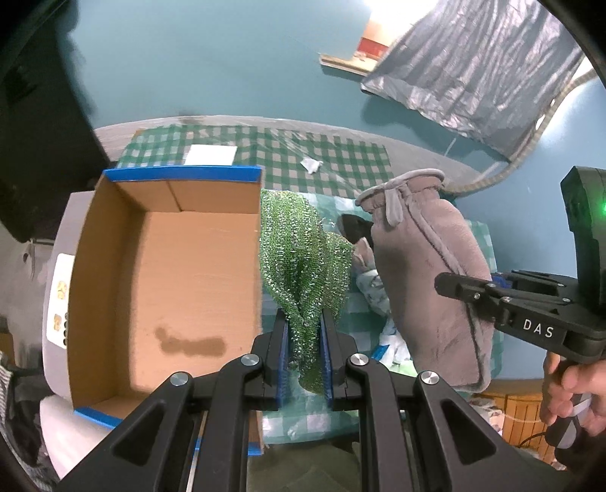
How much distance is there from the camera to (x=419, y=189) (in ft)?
0.54

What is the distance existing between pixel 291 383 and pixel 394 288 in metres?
0.20

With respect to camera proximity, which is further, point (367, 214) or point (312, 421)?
point (367, 214)

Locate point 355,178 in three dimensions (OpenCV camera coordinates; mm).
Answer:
(212, -299, 861)

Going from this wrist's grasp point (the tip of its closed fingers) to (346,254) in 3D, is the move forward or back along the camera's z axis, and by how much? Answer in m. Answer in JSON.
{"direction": "forward", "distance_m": 0.022}

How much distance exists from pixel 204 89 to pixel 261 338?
0.91 m

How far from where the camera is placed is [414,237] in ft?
0.55

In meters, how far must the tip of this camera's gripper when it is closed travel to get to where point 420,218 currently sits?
0.12

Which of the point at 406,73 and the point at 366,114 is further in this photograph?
the point at 366,114

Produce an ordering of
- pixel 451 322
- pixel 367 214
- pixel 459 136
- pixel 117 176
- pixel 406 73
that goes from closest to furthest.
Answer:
pixel 451 322 → pixel 117 176 → pixel 367 214 → pixel 406 73 → pixel 459 136

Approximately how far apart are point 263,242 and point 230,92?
0.85 metres

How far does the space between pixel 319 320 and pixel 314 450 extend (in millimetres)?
279

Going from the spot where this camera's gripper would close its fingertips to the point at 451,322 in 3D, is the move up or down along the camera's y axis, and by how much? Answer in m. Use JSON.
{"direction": "down", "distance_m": 0.020}

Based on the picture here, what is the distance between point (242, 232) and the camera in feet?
1.11

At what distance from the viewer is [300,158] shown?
828mm

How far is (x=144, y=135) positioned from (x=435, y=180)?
3.452 feet

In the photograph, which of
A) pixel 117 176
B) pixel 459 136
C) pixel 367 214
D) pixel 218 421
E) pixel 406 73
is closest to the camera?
pixel 218 421

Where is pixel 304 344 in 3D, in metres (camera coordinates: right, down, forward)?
(0.002, 0.043, 0.107)

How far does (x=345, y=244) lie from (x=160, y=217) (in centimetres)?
30.5

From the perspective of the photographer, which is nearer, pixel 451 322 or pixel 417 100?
pixel 451 322

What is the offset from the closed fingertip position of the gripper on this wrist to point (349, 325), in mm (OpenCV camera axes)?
(72, 70, 197)

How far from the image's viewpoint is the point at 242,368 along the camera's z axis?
2.85 inches

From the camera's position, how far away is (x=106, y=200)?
22.6 cm

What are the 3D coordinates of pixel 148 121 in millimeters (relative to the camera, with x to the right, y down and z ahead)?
(-653, -573, 710)

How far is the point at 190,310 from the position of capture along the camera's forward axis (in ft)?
0.94

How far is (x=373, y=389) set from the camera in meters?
0.06

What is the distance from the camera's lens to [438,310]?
16.3cm
